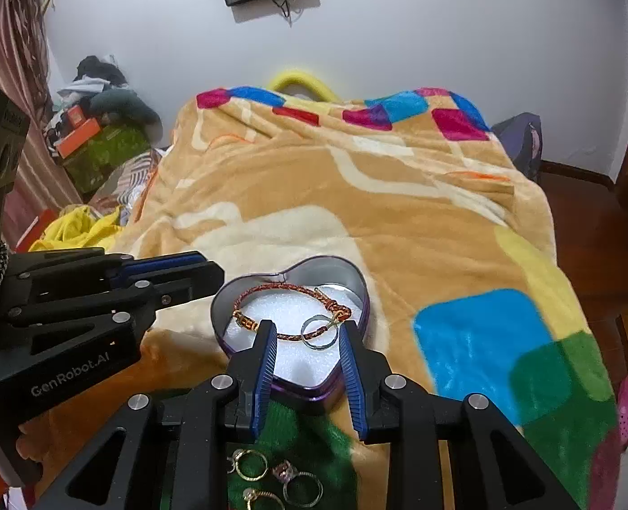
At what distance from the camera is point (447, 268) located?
19.5cm

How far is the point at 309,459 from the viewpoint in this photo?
0.119 m

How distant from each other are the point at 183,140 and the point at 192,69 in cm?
100.7

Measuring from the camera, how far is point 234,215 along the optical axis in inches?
10.90

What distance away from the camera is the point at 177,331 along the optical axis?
19.0cm

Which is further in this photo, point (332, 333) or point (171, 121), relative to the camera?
point (171, 121)

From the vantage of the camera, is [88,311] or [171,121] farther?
[171,121]

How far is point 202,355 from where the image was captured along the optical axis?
17.4cm

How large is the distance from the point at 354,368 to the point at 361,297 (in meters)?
0.080

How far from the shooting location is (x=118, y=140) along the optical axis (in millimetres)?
1233

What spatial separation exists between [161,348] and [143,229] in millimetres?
198

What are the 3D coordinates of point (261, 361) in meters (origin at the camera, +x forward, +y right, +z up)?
(0.087, -0.018, -0.036)

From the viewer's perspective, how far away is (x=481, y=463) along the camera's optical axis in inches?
1.61

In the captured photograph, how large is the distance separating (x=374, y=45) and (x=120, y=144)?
4.830 feet

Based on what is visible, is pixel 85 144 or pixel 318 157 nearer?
pixel 318 157

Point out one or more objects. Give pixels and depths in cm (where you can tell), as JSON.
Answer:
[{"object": "wooden floor", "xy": [599, 215]}, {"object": "purple heart-shaped tin", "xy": [360, 285], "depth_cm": 16.8}, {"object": "silver ring", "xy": [319, 333]}, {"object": "blanket", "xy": [448, 252], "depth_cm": 20.5}, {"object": "red braided bracelet", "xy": [287, 288]}]

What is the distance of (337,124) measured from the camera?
0.569 meters

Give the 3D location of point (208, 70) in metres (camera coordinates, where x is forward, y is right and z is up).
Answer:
(1.142, -0.542, 0.975)
